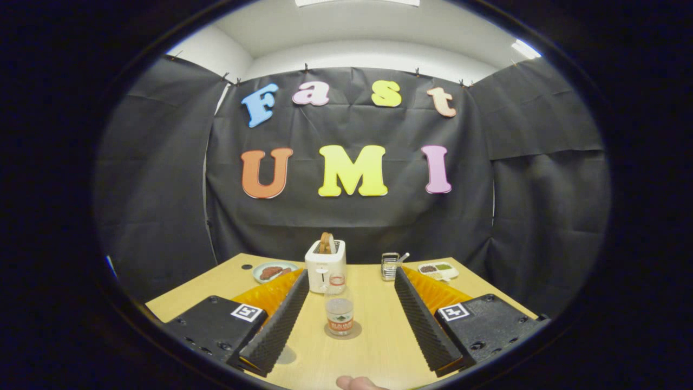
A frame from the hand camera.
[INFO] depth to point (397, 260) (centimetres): 62.9
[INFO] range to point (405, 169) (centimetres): 87.1
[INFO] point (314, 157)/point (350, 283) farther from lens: point (314, 157)
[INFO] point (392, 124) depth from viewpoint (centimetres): 89.3
